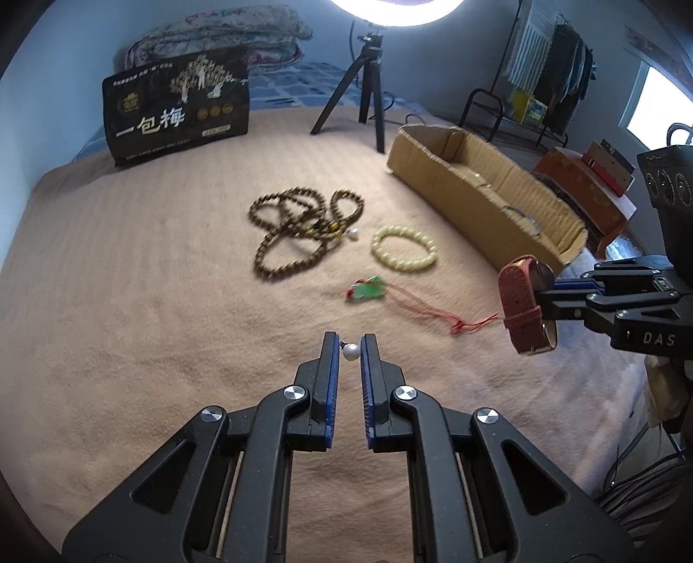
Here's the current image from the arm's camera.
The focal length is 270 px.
The estimated distance from the black snack bag at (178, 108) to the black tripod at (368, 78) is 31.1 centimeters.
The spot at pixel (548, 290) and the spot at pixel (262, 425) sit about 17.1 centimeters from each other.
Seen from the camera, the spot at pixel (542, 422) lies at a depth of 15.5 centimeters.
From the lens, the black snack bag at (178, 108) is about 27.7 centimeters away.
The black tripod at (368, 78) has a depth from the camera of 36.5 centimeters.
Depth comparison of the spot at pixel (548, 290) and the spot at pixel (522, 246): the farther is the spot at pixel (522, 246).
In this image, the depth of the spot at pixel (374, 312) is roughly 20.2 centimeters.
The straight-line distance between the spot at pixel (542, 422) and the spot at pixel (374, 312) is 18.1 centimeters.
